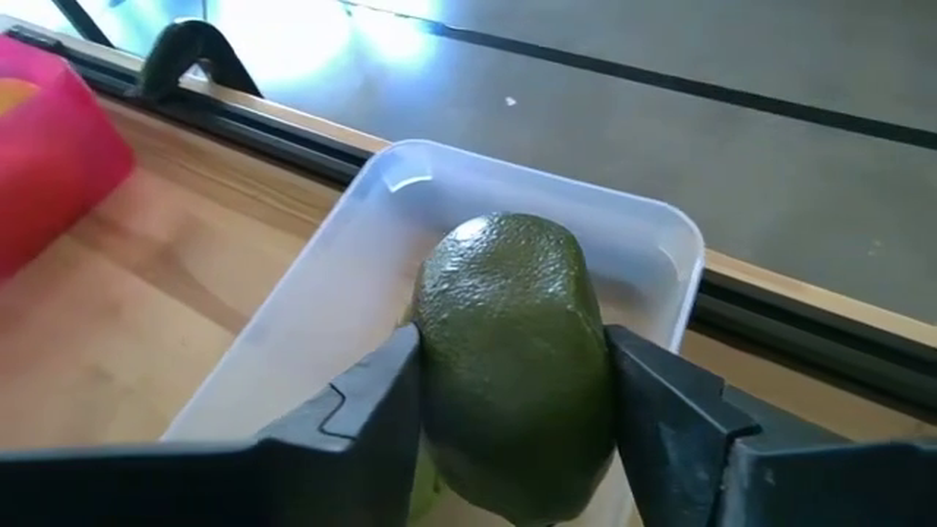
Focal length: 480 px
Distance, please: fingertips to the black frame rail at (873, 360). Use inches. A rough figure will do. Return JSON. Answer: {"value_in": 6}
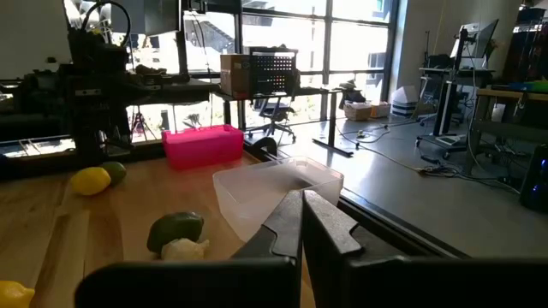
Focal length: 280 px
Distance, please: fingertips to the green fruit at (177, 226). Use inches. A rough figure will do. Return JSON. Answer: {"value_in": 11}
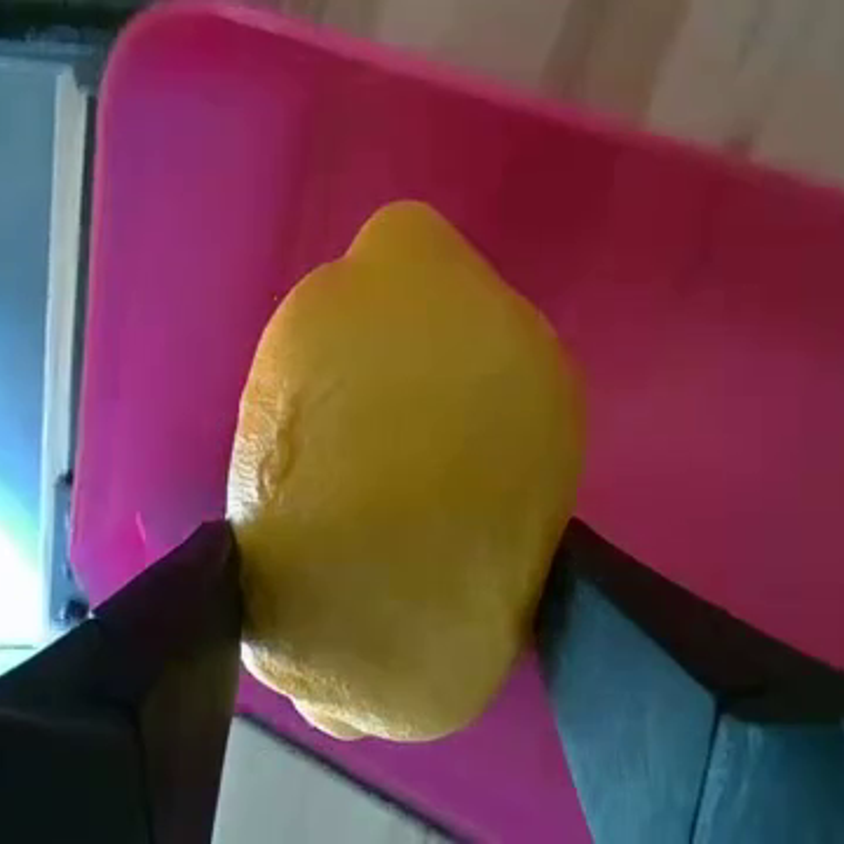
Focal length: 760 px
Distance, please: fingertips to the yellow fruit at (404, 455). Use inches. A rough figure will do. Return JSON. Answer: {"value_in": 1}
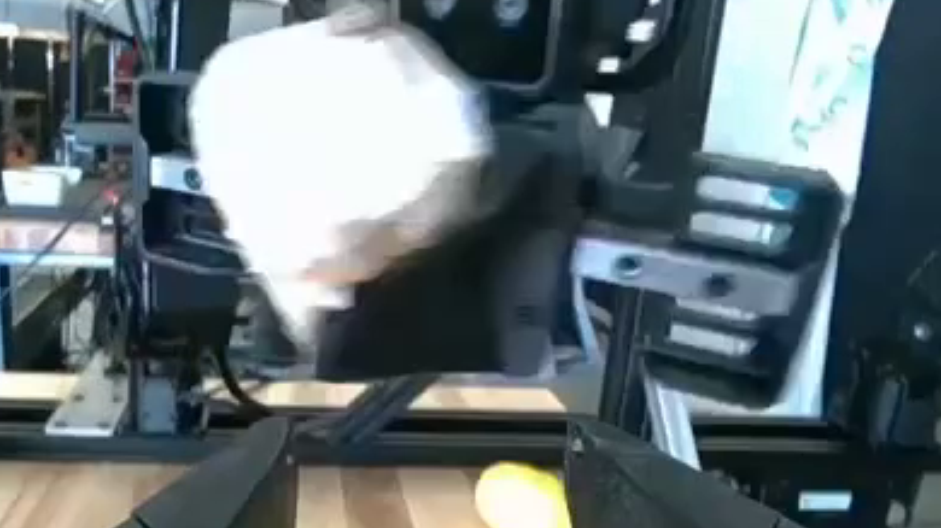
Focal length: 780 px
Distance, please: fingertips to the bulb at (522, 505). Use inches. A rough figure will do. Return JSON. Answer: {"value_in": 15}
